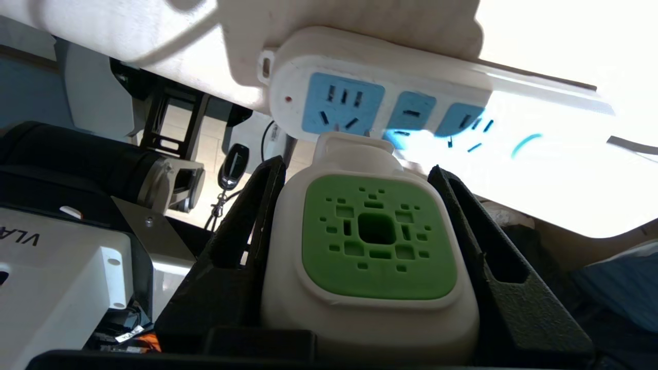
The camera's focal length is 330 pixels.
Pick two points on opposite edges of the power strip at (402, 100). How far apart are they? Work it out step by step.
Real size ≈ 19.0 cm
Edge pixels: (258, 72), (599, 140)
Apparent size = √((599 - 258)² + (140 - 72)²) = 348 px
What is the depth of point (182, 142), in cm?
76.5
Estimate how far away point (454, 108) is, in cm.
16.7
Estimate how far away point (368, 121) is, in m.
0.175
